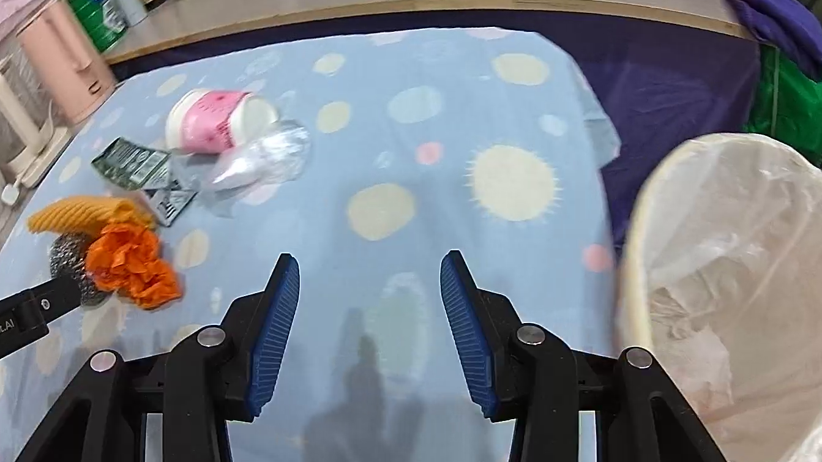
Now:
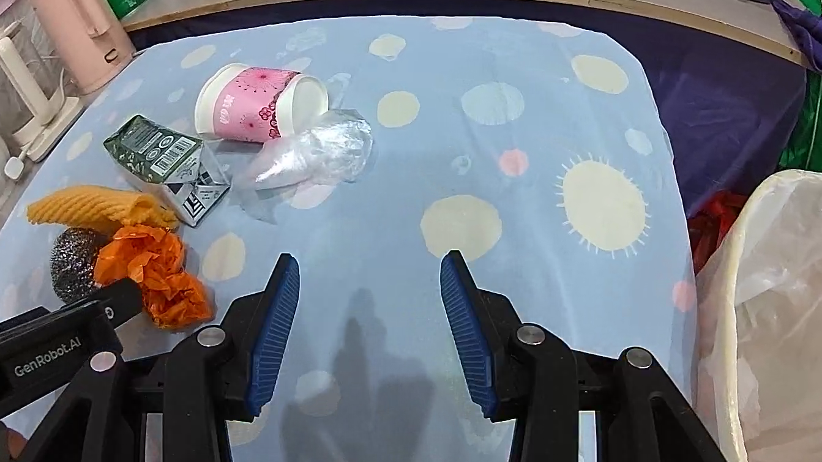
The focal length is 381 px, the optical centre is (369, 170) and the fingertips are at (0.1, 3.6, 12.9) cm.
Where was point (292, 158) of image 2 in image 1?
[244, 163]
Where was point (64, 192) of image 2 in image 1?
[59, 203]
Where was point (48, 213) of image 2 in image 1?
[46, 222]
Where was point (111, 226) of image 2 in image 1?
[99, 227]
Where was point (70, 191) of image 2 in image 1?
[63, 202]
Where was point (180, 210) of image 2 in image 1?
[156, 213]
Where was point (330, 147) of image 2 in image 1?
[274, 152]
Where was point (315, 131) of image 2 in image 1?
[262, 139]
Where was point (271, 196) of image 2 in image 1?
[229, 196]
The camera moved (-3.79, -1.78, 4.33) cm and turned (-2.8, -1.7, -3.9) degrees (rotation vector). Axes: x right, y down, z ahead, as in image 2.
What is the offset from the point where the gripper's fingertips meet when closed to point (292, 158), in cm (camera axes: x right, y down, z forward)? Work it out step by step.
Match in image 1: (244, 163)
Lens distortion: too large to triangulate
Depth by eye: about 23.4 cm
Right of the camera = (x - centre x) * depth / focal length = (292 - 369) * 23.4 / 381 = -4.7 cm
Down from the camera = (y - centre y) * depth / focal length = (158 - 170) * 23.4 / 381 = -0.7 cm
Offset = (right, down, depth) - fingertips = (-4.7, -0.7, 23.4) - (0.1, 3.6, 12.9) = (-4.8, -4.3, 10.5) cm
If I closed now, would that point be between the fingertips? no
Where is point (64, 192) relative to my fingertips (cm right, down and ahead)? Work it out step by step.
Match in image 1: (59, 203)
Lens distortion: too large to triangulate
Depth by eye: about 20.4 cm
Right of the camera: about -21.6 cm
Down from the camera: about 1.6 cm
Offset = (right, down, depth) - fingertips = (-21.6, 1.6, 20.4) - (0.1, 3.6, 12.9) = (-21.7, -2.0, 7.5) cm
If I closed now, would that point be between the fingertips? no
